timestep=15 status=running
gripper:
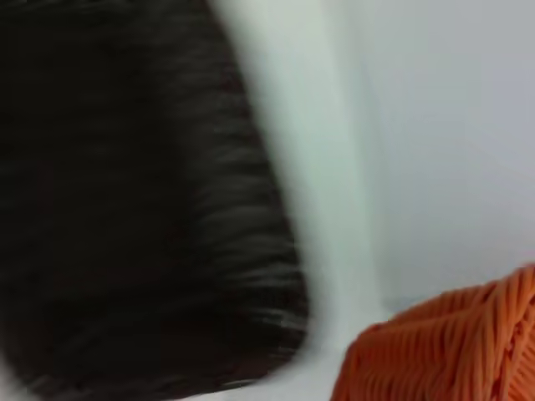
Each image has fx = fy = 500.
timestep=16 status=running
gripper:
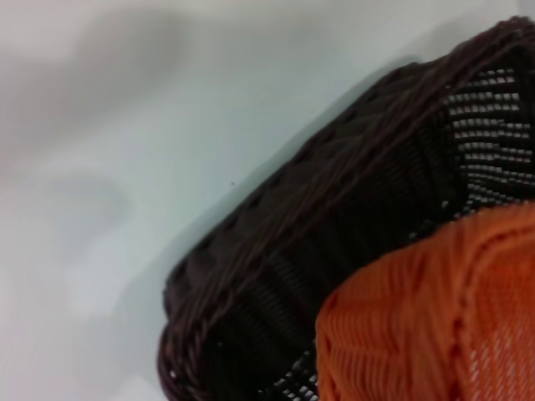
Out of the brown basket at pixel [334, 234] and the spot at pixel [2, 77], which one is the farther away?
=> The more distant is the brown basket at pixel [334, 234].
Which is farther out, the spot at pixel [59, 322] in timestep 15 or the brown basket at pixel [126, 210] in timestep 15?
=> Looks like the brown basket at pixel [126, 210] in timestep 15.
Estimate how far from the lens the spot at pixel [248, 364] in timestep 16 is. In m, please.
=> 0.362 meters, roughly.
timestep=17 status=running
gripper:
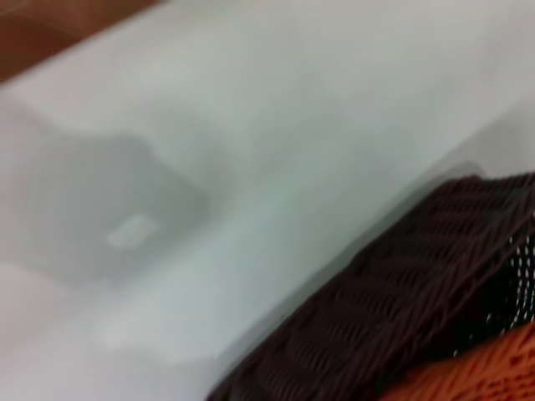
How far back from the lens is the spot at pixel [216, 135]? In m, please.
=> It's 0.247 meters away.
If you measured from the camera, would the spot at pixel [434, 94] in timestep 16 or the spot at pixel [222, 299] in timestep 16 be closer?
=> The spot at pixel [222, 299] in timestep 16 is nearer.
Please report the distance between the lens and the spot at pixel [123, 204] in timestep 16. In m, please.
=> About 0.294 meters.
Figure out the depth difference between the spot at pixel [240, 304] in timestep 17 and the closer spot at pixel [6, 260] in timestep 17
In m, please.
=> By about 0.072 meters.
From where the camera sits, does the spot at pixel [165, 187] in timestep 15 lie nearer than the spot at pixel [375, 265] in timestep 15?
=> yes
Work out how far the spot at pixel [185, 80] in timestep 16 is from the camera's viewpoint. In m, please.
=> The spot at pixel [185, 80] in timestep 16 sits about 0.291 meters away.
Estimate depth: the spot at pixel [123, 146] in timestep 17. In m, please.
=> Close to 0.224 meters.
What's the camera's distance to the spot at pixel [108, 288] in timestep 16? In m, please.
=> Estimated at 0.305 meters.
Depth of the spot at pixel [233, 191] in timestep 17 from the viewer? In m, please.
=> The camera is 0.261 meters from the spot at pixel [233, 191] in timestep 17.
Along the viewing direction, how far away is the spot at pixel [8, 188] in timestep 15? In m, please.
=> It's about 0.319 meters away.
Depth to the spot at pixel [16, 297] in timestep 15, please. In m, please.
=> It's about 0.306 meters away.
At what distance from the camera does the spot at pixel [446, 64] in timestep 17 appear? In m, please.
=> 0.323 meters from the camera.
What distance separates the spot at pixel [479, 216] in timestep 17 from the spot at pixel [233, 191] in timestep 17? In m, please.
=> They're about 0.136 meters apart.
